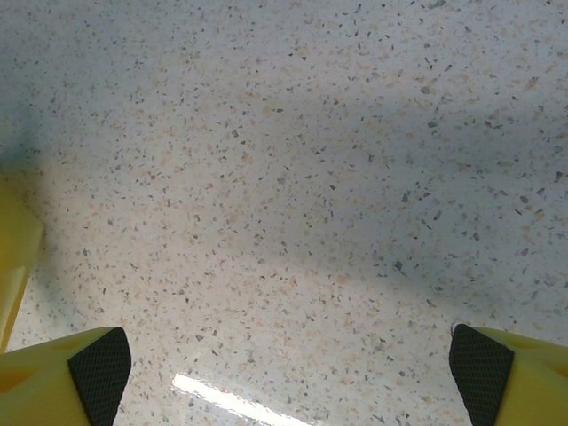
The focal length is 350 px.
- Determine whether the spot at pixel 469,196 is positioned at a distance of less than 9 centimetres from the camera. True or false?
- False.
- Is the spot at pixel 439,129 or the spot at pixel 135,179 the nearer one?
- It looks like the spot at pixel 439,129 is nearer.
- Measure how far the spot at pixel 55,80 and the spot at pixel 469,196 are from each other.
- ~28.2 centimetres
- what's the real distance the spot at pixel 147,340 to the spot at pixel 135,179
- 9.6 centimetres or so.
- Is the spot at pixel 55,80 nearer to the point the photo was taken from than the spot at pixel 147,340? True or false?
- False.
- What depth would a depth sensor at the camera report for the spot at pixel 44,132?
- 24.7 centimetres, roughly.
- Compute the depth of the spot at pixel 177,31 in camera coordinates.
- Roughly 21.9 centimetres.
